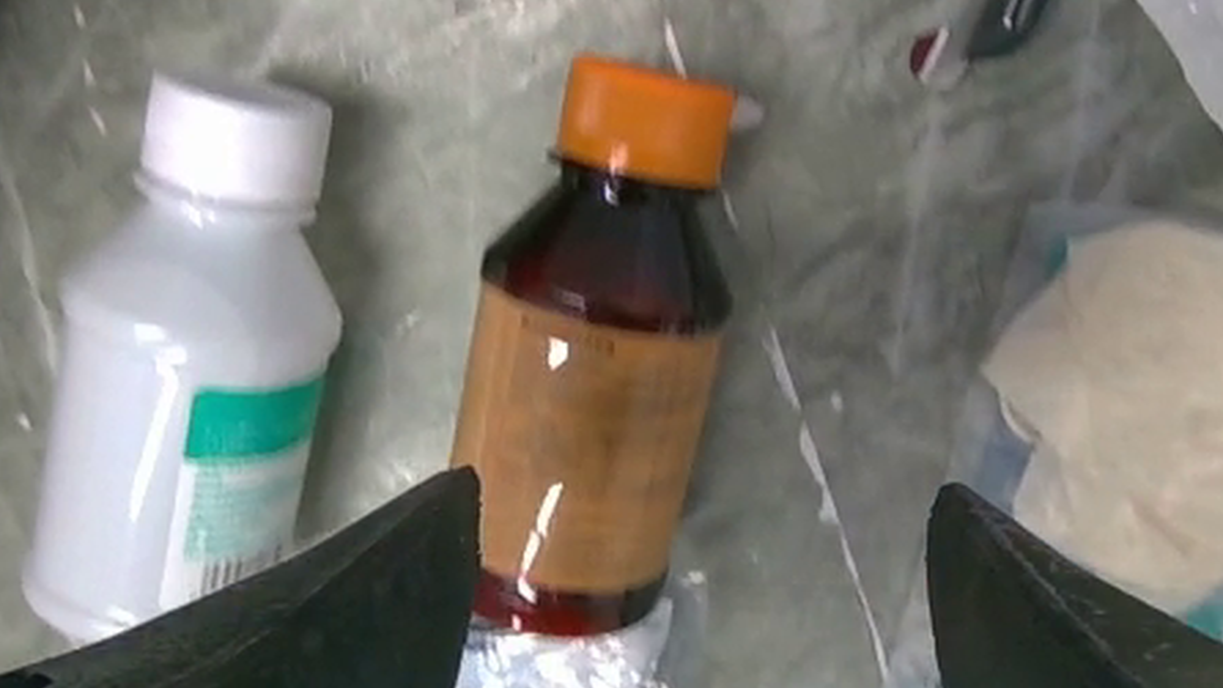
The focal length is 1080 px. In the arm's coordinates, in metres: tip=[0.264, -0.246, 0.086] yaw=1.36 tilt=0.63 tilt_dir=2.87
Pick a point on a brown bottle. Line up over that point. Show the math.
Brown bottle: pixel (604, 297)
Spot straight below the gripper: (704, 417)
Gap right in the image ≈ -0.016 m
Gap up in the image ≈ 0.023 m
Image right, in the arm's axes = (cos(yaw), sin(yaw)) = (cos(1.36), sin(1.36)) = (0.209, 0.978)
Image up, in the arm's axes = (-sin(yaw), cos(yaw)) = (-0.978, 0.209)
Move = gap right × image right + gap up × image up = -0.016 × (0.209, 0.978) + 0.023 × (-0.978, 0.209) = (-0.026, -0.011) m
New position = tip + move = (0.264, -0.246) + (-0.026, -0.011) = (0.238, -0.257) m
Distance to move = √((-0.026)² + (-0.011)²) = 0.028 m
Lined up before the move (within 0.02 m)? 0.028 ≥ 0.02, so no
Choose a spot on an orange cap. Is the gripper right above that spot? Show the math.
Orange cap: pixel (648, 124)
Spot straight below the gripper: (704, 417)
Gap right in the image ≈ -0.010 m
Gap up in the image ≈ 0.050 m
Image right, in the arm's axes = (cos(yaw), sin(yaw)) = (cos(1.36), sin(1.36)) = (0.209, 0.978)
Image up, in the arm's axes = (-sin(yaw), cos(yaw)) = (-0.978, 0.209)
Move = gap right × image right + gap up × image up = -0.010 × (0.209, 0.978) + 0.050 × (-0.978, 0.209) = (-0.051, 0.001) m
New position = tip + move = (0.264, -0.246) + (-0.051, 0.001) = (0.213, -0.245) m
Distance to move = √((-0.051)² + 0.001²) = 0.051 m
Lined up (within 0.02 m)? 0.051 ≥ 0.02, so no
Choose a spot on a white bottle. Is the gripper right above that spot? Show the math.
White bottle: pixel (204, 316)
Spot straight below the gripper: (704, 417)
Gap right in the image ≈ -0.083 m
Gap up in the image ≈ 0.019 m
Image right, in the arm's axes = (cos(yaw), sin(yaw)) = (cos(1.36), sin(1.36)) = (0.209, 0.978)
Image up, in the arm's axes = (-sin(yaw), cos(yaw)) = (-0.978, 0.209)
Move = gap right × image right + gap up × image up = -0.083 × (0.209, 0.978) + 0.019 × (-0.978, 0.209) = (-0.036, -0.077) m
New position = tip + move = (0.264, -0.246) + (-0.036, -0.077) = (0.228, -0.323) m
Distance to move = √((-0.036)² + (-0.077)²) = 0.085 m
Lined up (within 0.02 m)? 0.085 ≥ 0.02, so no
